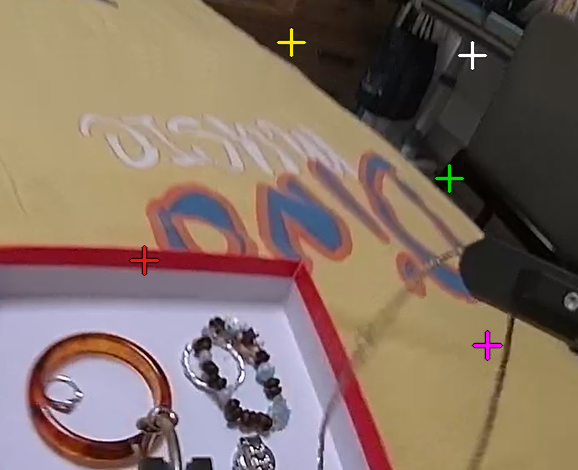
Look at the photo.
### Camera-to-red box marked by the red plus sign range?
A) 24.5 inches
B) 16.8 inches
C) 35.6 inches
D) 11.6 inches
D

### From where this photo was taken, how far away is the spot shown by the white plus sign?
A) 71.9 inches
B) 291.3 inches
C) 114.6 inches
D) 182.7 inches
A

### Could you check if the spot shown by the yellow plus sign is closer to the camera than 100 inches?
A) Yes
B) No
A

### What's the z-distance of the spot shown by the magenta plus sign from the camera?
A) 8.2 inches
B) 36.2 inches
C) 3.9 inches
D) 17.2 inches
D

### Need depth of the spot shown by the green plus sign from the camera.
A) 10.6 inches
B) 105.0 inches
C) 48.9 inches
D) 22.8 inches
C

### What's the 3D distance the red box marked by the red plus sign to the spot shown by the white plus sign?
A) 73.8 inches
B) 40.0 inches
A

